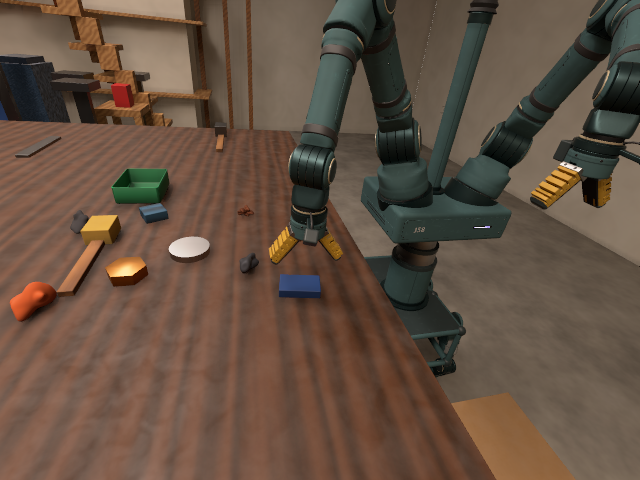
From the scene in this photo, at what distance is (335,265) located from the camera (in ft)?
2.609

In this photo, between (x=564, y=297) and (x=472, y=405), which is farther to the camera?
(x=564, y=297)

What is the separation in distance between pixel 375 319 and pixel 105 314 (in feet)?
1.716

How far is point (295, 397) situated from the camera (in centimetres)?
48.9

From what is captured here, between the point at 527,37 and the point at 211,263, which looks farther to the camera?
the point at 527,37

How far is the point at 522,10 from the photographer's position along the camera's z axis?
3531mm

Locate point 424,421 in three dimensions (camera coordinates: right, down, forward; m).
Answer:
(0.158, 0.274, 0.475)

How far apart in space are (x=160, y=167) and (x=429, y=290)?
47.12 inches

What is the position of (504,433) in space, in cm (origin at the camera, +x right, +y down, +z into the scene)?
(59.5, 62.4, 101.4)

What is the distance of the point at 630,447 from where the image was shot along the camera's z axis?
1.314m

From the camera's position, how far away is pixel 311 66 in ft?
16.674

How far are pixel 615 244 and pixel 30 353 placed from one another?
379.3 cm

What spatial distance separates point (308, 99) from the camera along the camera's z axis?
533.6 cm

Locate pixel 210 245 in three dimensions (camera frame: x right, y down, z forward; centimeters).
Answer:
(-28.6, 1.4, 82.2)

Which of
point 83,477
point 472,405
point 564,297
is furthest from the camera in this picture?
point 564,297

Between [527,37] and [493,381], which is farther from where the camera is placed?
[527,37]

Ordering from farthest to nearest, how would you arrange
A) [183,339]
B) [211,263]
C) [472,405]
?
[472,405] > [211,263] > [183,339]

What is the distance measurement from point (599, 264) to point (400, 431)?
3019 mm

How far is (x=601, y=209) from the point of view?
284.7cm

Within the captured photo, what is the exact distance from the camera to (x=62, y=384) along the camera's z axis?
1.554 feet

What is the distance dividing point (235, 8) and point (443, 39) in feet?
10.332

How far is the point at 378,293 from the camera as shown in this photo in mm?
718

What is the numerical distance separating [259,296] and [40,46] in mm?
4768
